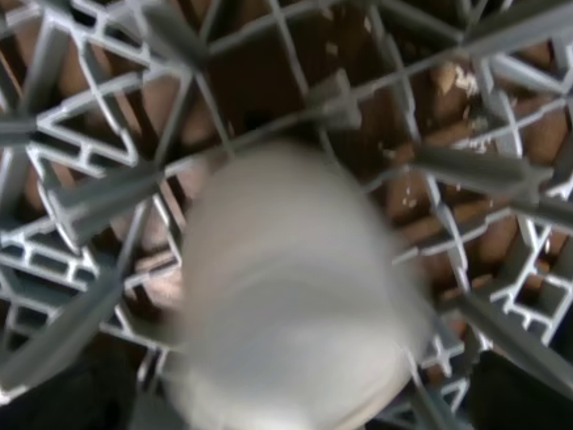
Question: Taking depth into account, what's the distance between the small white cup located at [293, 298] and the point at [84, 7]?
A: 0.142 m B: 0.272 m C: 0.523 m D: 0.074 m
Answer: A

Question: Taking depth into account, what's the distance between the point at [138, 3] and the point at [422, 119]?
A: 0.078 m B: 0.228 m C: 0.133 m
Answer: C

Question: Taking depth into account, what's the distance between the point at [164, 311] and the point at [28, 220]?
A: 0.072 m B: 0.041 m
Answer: A

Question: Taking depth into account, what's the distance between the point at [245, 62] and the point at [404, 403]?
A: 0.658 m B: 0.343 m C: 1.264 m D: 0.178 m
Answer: D

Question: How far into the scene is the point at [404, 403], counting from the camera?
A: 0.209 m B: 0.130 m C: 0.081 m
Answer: A

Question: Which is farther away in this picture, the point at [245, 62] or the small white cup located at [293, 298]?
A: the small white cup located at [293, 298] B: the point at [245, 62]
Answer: B

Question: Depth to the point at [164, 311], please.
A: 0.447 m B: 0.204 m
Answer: B

